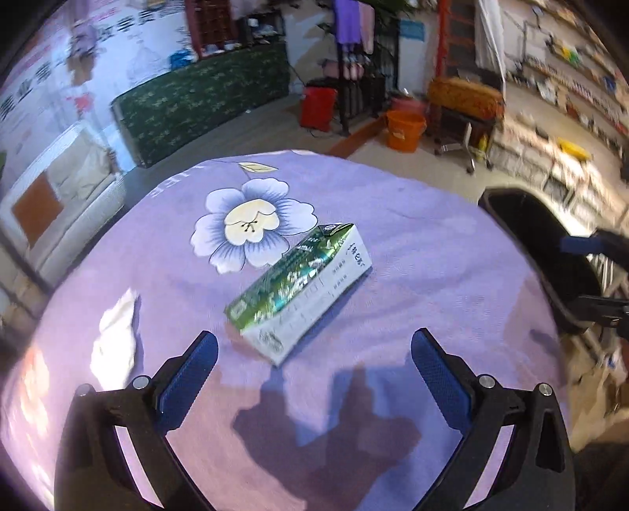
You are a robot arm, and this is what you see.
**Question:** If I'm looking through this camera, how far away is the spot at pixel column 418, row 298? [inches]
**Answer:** 7.0 in.

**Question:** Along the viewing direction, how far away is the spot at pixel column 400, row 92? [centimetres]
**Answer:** 154.4 cm.

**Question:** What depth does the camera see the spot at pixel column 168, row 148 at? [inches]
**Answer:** 64.9 in.

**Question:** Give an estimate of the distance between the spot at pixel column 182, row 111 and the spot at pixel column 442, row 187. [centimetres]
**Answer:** 214.3 cm.

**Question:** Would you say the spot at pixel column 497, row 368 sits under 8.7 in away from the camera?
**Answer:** Yes.

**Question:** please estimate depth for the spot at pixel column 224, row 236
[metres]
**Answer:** 0.253 m.

